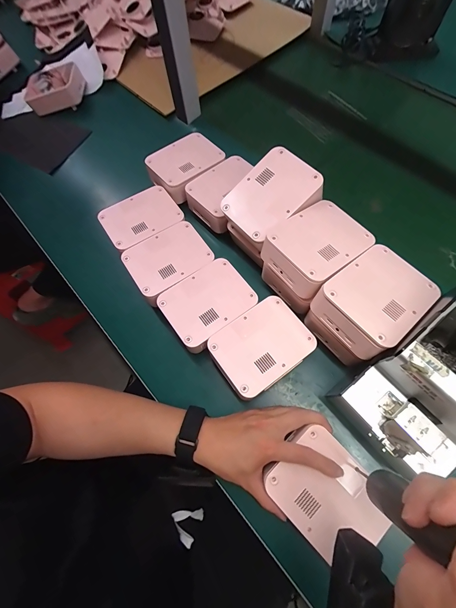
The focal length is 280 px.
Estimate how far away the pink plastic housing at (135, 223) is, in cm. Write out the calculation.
Edge pixels: (106, 233), (173, 199)
Physical size ≈ 13.2 cm
Apparent size = sqrt((173 - 106)^2 + (233 - 199)^2) = 75 px
Distance from the camera = focal length * physical size / apparent size = 280 * 13.2 / 75 = 49.3 cm
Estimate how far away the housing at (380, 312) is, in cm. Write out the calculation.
Edge pixels: (410, 264), (327, 348)
Physical size ≈ 14.2 cm
Apparent size = sqrt((410 - 327)^2 + (348 - 264)^2) = 118 px
Distance from the camera = focal length * physical size / apparent size = 280 * 14.2 / 118 = 33.7 cm
